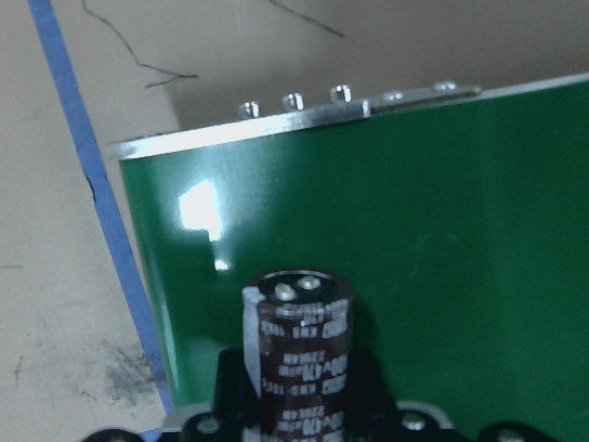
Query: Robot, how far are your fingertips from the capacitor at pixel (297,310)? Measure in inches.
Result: 2
